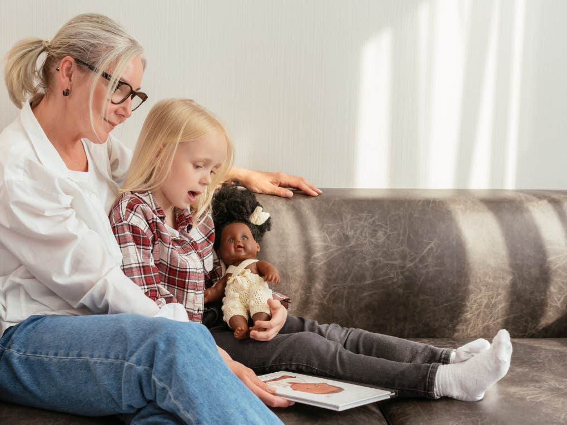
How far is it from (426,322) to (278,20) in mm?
965

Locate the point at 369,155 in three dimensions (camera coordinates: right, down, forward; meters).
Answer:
(0.27, -0.18, 2.22)

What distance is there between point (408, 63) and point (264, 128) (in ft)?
1.59

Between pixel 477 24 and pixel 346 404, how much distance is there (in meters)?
1.35

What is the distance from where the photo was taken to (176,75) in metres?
2.05

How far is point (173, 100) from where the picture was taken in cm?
172

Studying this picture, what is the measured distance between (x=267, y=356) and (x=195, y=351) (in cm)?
44

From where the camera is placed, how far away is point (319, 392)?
1430 mm

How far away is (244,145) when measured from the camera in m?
2.14

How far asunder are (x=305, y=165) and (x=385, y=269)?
0.44 m

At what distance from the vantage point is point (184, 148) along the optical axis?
167 cm

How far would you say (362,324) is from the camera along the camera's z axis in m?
1.94

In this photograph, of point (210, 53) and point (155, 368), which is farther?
point (210, 53)

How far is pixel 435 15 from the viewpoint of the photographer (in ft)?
7.13

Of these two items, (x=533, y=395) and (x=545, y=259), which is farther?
(x=545, y=259)

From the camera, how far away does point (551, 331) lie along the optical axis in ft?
6.62

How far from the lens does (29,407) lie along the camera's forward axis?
130cm

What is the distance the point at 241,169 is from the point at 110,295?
0.71m

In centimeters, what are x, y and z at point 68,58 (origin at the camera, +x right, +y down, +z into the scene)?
(-45, -32, 147)

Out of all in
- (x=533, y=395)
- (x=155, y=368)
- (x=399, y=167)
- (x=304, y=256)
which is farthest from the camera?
(x=399, y=167)

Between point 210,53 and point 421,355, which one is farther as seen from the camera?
point 210,53

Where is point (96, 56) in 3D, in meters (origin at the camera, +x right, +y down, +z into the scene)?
(-0.39, -0.32, 1.47)

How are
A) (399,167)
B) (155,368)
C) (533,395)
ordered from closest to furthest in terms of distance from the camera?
(155,368) → (533,395) → (399,167)
